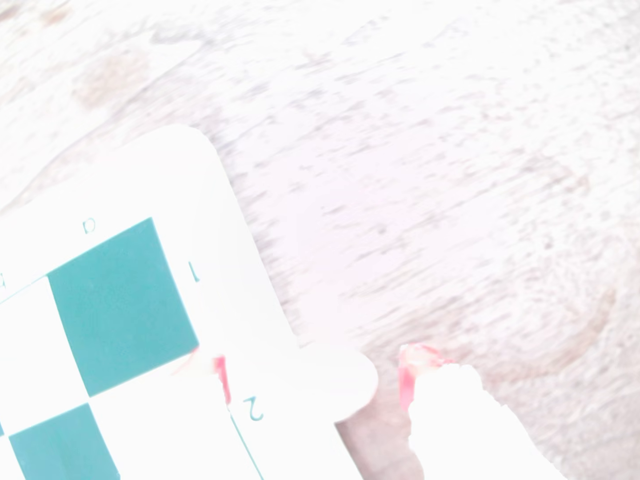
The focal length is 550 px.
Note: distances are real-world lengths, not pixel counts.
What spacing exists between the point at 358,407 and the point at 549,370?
0.049 m

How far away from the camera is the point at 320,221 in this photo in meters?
0.137

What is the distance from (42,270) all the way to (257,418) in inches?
2.93

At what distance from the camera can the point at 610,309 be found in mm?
128

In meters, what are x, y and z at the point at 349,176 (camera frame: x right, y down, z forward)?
(0.007, -0.016, 0.139)

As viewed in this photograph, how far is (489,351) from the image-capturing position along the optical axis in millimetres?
128

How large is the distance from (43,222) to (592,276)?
6.09 inches

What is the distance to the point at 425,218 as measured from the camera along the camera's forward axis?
0.445 ft

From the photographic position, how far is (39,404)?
0.428 feet

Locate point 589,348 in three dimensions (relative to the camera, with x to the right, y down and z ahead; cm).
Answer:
(7.0, 2.8, 12.6)

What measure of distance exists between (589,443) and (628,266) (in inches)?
1.96

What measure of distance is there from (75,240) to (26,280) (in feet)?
0.071

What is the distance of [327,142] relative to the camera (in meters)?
0.141

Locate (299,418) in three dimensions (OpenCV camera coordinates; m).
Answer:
(-0.005, 0.043, 0.127)

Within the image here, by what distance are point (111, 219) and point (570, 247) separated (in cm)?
12.3

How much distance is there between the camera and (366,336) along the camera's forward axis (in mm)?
131

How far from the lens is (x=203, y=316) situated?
133mm

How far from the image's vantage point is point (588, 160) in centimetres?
13.6
